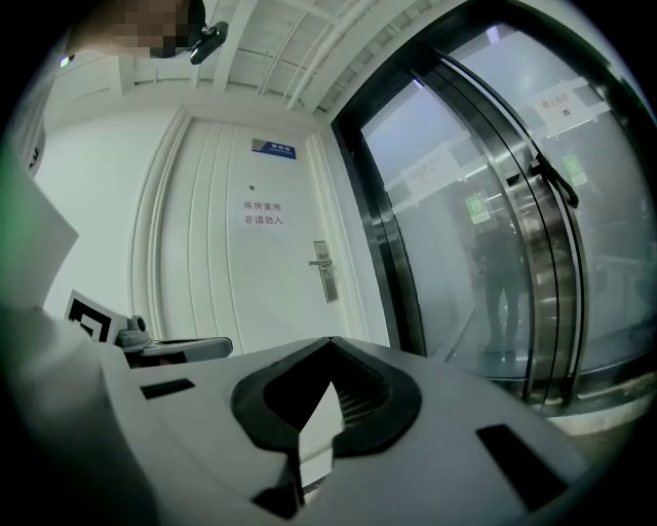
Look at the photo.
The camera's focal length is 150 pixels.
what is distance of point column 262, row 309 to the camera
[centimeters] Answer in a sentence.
Point column 262, row 309 is at a depth of 60.8 cm.
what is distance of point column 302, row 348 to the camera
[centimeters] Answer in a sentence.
The distance between the lens and point column 302, row 348 is 9.1 cm.
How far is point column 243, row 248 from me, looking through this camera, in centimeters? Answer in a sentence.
In this image, the depth of point column 243, row 248 is roughly 62.3 cm.
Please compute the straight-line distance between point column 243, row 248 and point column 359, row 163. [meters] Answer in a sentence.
A string stretched from point column 243, row 248 to point column 359, row 163 would measure 1.069 m.
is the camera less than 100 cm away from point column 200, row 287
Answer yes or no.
Yes.
